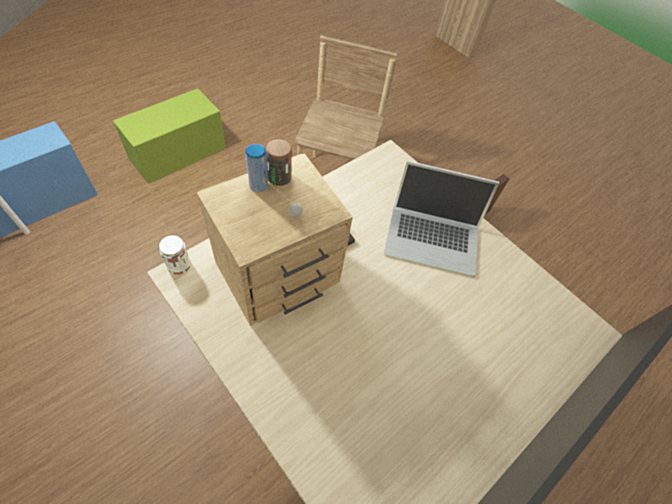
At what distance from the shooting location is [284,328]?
1374mm

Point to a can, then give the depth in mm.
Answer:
[256, 167], 1128 mm

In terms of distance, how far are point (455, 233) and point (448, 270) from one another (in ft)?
0.564

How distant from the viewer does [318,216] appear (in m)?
1.184

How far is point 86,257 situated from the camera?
2.400m

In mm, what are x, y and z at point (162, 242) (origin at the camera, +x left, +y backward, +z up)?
(542, -1362, 30)

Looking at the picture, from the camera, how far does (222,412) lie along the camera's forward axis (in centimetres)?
202.1

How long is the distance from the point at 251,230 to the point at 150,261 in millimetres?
1525

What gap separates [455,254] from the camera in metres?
1.582

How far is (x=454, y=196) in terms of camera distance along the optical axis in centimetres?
159.2

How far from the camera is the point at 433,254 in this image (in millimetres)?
1572

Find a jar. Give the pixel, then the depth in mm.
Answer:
(175,254), 1351 mm

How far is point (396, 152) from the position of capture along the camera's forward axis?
1864 millimetres

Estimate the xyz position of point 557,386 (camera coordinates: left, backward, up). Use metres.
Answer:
(-0.687, -1.352, -0.418)

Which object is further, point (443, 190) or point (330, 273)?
point (443, 190)

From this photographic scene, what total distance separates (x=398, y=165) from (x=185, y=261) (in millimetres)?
940

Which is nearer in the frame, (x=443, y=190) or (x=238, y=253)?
(x=238, y=253)

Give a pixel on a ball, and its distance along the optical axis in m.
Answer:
(295, 210), 1.142 m

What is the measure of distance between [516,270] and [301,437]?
0.949 metres

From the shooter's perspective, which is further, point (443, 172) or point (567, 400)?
point (443, 172)
